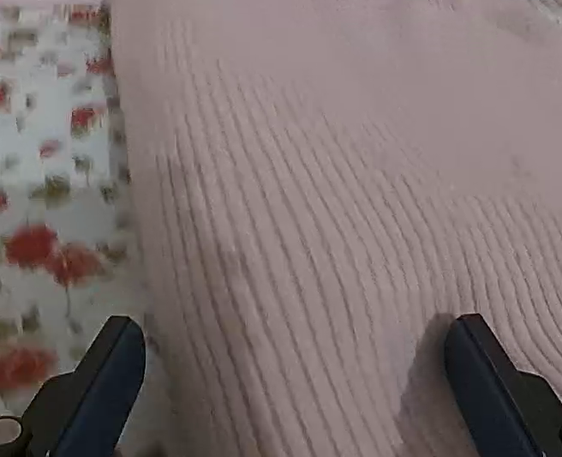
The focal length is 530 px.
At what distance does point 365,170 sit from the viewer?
0.153m

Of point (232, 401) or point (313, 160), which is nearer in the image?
point (232, 401)

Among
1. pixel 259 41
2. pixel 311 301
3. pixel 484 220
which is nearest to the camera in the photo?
pixel 311 301

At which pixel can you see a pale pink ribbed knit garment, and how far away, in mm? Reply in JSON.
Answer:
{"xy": [374, 211], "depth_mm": 141}

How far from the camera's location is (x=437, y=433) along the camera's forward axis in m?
0.100

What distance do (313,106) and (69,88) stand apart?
0.413 feet

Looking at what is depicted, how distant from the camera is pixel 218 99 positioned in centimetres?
16.6

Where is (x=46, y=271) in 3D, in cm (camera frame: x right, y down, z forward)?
(-7.5, 1.5, 15.6)

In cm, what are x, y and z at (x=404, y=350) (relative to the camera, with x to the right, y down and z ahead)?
(2.7, 2.8, 11.4)

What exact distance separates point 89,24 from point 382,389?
26.1 centimetres

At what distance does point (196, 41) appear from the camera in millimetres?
192

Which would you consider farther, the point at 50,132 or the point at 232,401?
the point at 50,132

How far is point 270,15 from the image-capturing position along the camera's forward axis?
0.224 m

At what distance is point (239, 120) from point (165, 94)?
0.029 m

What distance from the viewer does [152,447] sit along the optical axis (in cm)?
12.2

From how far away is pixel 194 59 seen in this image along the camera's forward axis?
182mm

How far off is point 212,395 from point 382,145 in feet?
0.314

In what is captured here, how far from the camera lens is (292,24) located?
0.221m
